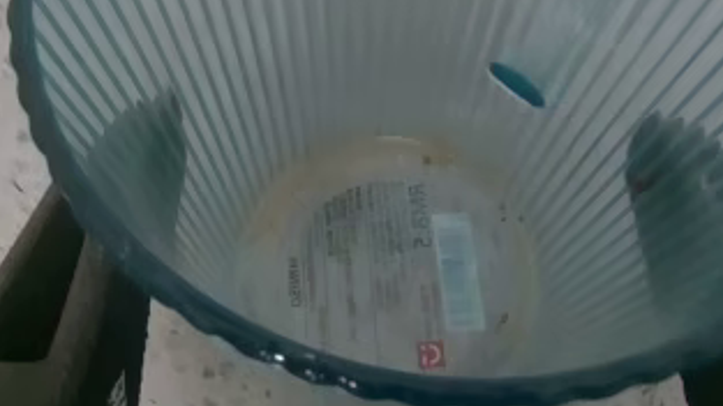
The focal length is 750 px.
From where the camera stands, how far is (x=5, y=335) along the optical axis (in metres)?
0.081

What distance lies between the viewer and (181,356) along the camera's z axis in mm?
188

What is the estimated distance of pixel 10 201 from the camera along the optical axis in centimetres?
19.1

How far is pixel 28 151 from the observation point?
196 millimetres

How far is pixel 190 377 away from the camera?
18.7 centimetres
